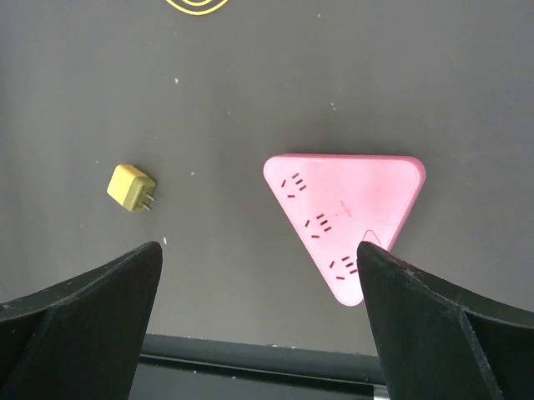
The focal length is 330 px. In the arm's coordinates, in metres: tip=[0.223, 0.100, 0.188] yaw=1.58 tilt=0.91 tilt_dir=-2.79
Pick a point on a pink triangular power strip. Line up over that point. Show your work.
Pink triangular power strip: pixel (340, 200)
Where the gripper would land: (325, 221)
Error right in the image ≈ 0.012 m
Error up in the image ≈ 0.019 m
Image right, in the arm's axes = (cos(yaw), sin(yaw)) = (cos(1.58), sin(1.58)) = (-0.009, 1.000)
Image up, in the arm's axes = (-sin(yaw), cos(yaw)) = (-1.000, -0.009)
Move = error right × image right + error up × image up = 0.012 × (-0.009, 1.000) + 0.019 × (-1.000, -0.009) = (-0.019, 0.012) m
Goal = tip + move = (0.223, 0.100) + (-0.019, 0.012) = (0.204, 0.112) m
Length of the move = √((-0.019)² + 0.012²) = 0.022 m
Lined up before moving (within 0.02 m)? 0.022 ≥ 0.02, so no
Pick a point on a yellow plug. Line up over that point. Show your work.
Yellow plug: pixel (130, 187)
Where the gripper would land: (325, 221)
Error right in the image ≈ -0.225 m
Error up in the image ≈ 0.029 m
Image right, in the arm's axes = (cos(yaw), sin(yaw)) = (cos(1.58), sin(1.58)) = (-0.009, 1.000)
Image up, in the arm's axes = (-sin(yaw), cos(yaw)) = (-1.000, -0.009)
Move = error right × image right + error up × image up = -0.225 × (-0.009, 1.000) + 0.029 × (-1.000, -0.009) = (-0.027, -0.225) m
Goal = tip + move = (0.223, 0.100) + (-0.027, -0.225) = (0.196, -0.125) m
Length of the move = √((-0.027)² + (-0.225)²) = 0.227 m
Lined up before moving (within 0.02 m)? 0.227 ≥ 0.02, so no
